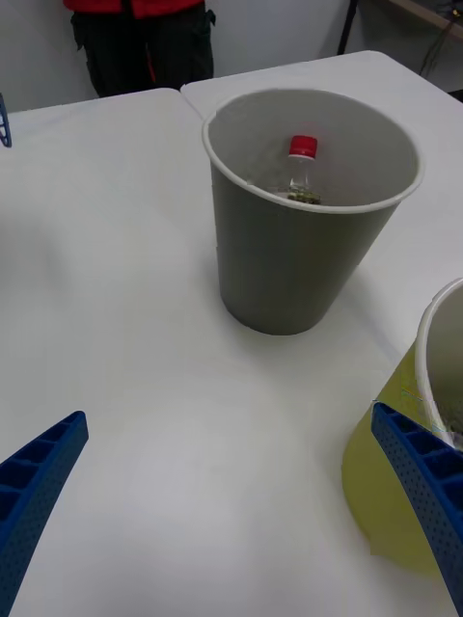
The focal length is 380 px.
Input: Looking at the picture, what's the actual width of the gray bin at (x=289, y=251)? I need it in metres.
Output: 0.19 m
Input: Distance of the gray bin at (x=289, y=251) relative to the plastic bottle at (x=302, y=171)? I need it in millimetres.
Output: 149 mm
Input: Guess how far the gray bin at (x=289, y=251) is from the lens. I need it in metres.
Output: 0.34 m
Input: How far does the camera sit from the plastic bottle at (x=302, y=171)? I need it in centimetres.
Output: 44 cm
